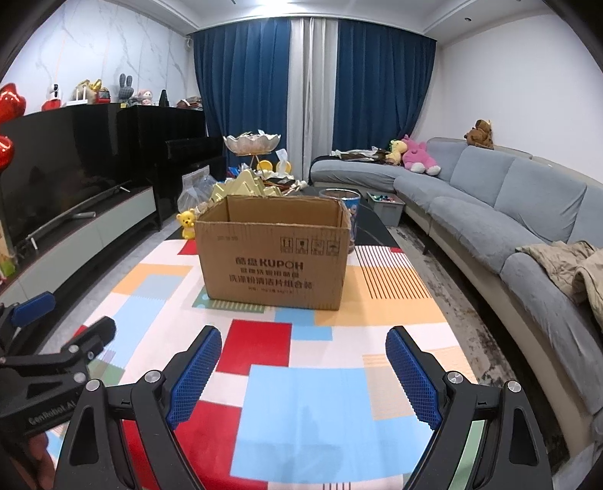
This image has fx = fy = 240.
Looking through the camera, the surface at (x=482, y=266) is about 31.7in away.
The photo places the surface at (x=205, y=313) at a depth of 14.5in.
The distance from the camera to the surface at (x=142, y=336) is 11.8in.
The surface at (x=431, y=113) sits 93.3in from the camera.
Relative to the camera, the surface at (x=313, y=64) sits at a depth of 85.9in.
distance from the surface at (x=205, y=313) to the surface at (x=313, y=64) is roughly 114.0in
